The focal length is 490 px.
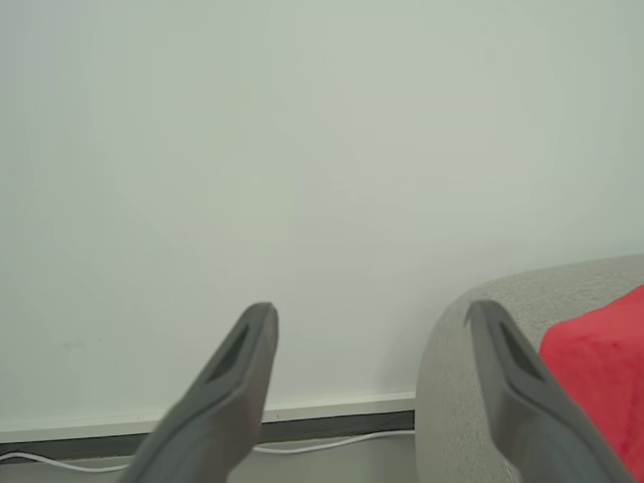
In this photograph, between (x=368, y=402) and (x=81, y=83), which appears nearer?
(x=81, y=83)

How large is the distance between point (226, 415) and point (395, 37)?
42.4 cm

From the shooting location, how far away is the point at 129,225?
53.7 cm

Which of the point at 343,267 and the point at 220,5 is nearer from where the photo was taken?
the point at 220,5

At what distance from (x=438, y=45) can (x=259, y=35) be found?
0.158 metres

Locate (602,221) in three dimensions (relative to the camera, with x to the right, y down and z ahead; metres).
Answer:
(0.297, -0.022, 0.501)

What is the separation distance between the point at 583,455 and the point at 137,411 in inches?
26.94

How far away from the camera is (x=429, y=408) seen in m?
0.373

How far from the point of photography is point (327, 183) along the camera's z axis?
0.506 meters

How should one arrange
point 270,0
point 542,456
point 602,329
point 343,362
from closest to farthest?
point 542,456, point 602,329, point 270,0, point 343,362

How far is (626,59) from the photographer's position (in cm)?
43.3

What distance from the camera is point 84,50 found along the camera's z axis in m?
0.461

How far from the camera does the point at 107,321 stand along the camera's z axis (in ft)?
1.947

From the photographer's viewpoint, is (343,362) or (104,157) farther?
(343,362)

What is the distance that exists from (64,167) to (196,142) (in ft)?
0.453

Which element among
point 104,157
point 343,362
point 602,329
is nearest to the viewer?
point 602,329

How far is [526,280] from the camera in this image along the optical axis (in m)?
0.380

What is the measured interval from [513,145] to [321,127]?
7.40 inches

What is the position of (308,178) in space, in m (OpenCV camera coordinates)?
(-0.013, -0.063, 0.505)

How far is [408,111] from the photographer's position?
0.470 m

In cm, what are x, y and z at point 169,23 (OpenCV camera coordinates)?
(-13.2, -18.9, 44.8)

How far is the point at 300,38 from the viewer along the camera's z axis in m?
0.448

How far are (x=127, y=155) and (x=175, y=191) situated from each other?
5.5 cm
